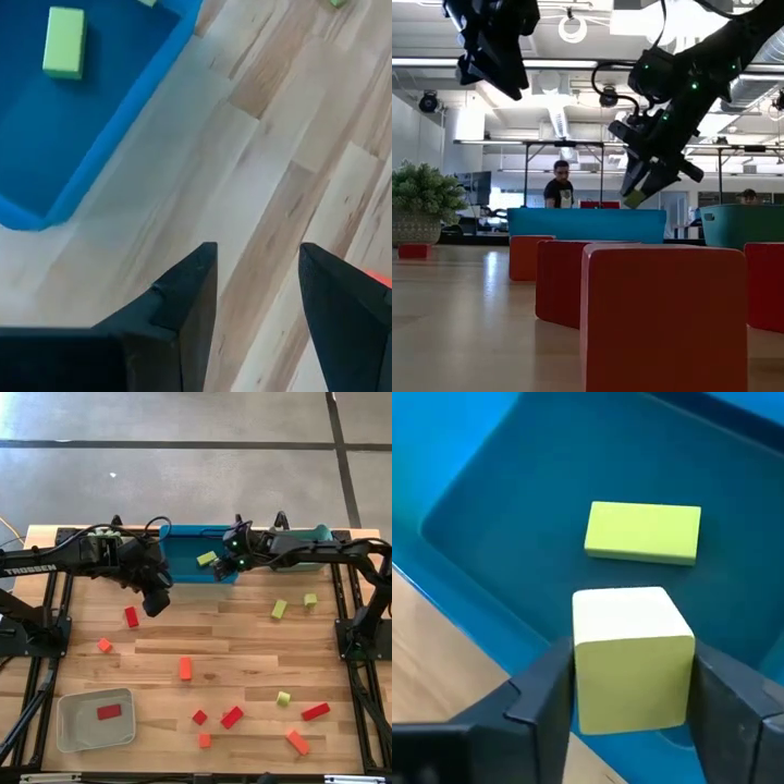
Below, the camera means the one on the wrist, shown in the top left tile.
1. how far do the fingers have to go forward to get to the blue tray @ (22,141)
8.0 inches
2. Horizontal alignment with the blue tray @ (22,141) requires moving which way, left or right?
left
